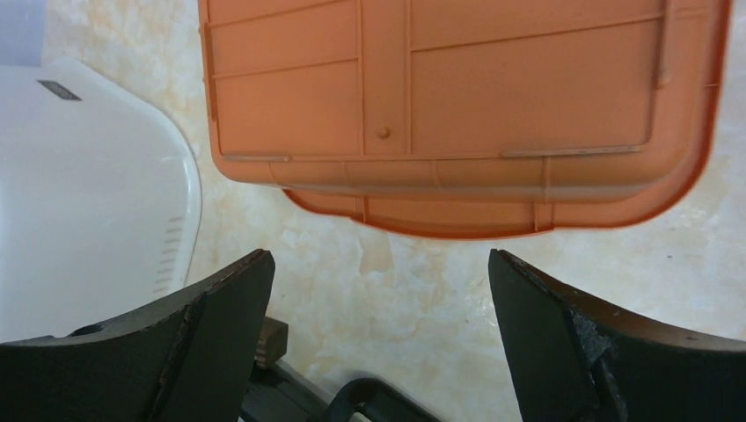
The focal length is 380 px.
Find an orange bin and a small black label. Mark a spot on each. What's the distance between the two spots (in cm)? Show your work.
Orange bin: pixel (451, 119), depth: about 15.3 cm
Small black label: pixel (61, 91), depth: about 34.2 cm
Difference across the image: about 32.6 cm
Depth difference = 34.2 - 15.3 = 18.9 cm
Distance = sqrt(difference across the image^2 + depth difference^2) = sqrt(32.6^2 + 18.9^2) = 37.7 cm
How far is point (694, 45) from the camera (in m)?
0.122
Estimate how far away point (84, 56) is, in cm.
40.1
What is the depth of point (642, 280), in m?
0.222
